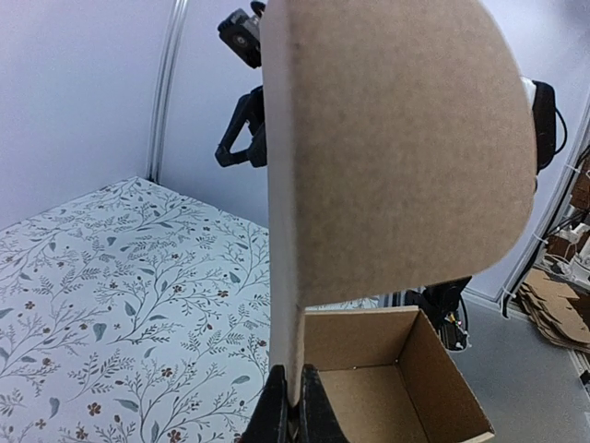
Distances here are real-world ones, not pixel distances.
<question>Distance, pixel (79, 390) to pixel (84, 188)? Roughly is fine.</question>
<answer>approximately 21 inches</answer>
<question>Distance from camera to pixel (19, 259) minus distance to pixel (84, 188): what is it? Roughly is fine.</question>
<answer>approximately -10 inches</answer>
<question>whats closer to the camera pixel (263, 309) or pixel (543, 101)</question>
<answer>pixel (543, 101)</answer>
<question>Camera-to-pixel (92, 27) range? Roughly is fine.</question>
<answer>approximately 19 inches</answer>
